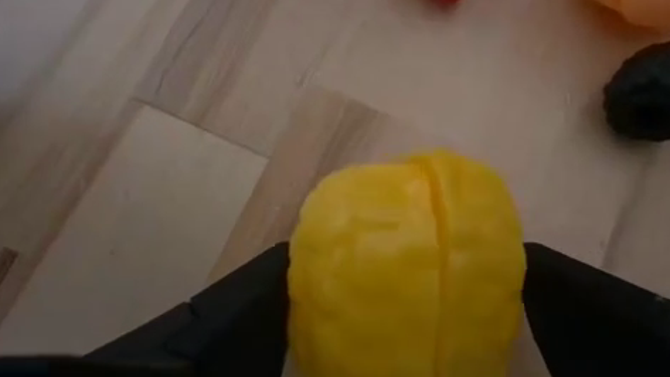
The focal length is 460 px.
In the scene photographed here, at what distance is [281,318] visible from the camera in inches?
3.62

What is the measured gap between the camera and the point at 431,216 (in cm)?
8.0

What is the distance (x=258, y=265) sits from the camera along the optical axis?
9.2cm

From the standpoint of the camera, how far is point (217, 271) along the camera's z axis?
0.123m

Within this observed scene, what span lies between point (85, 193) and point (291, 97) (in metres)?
0.063

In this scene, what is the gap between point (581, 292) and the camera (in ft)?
0.253

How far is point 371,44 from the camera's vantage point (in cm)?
13.5

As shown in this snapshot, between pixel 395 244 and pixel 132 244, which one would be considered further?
pixel 132 244

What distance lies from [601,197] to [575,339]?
55 mm

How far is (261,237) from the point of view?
0.409 feet

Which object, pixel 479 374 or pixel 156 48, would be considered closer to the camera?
pixel 479 374

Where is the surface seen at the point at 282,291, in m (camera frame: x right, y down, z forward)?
(-0.010, 0.020, 0.091)

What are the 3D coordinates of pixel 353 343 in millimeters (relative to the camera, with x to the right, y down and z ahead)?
(3, 27, 79)

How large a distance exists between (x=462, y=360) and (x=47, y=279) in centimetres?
10.9

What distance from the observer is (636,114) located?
111mm

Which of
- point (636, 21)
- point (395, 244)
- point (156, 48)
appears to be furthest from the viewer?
point (156, 48)

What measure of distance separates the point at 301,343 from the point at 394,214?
30mm

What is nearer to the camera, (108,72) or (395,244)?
(395,244)

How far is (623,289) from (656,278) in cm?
5.2

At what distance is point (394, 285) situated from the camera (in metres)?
0.078

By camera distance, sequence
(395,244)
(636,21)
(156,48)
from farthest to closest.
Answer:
(156,48)
(636,21)
(395,244)

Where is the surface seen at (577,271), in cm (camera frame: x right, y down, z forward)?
(4.6, 1.6, 8.3)

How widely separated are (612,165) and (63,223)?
152mm
